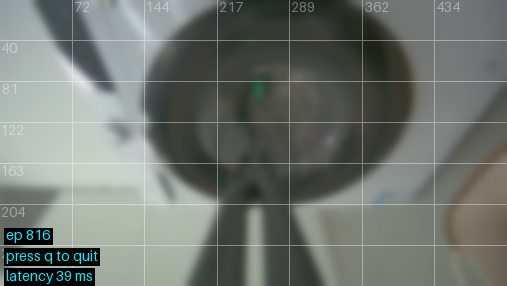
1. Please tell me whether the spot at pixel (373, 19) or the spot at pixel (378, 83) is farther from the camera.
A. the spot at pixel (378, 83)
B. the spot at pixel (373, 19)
A
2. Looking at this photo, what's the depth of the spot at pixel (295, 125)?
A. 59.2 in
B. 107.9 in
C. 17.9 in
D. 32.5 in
C
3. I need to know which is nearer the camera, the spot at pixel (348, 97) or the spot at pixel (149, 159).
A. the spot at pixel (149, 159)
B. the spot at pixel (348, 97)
B
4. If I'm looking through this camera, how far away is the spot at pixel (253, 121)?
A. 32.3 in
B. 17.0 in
B
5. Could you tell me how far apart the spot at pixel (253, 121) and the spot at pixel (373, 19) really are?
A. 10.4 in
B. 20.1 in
A
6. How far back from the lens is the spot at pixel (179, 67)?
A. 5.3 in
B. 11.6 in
B
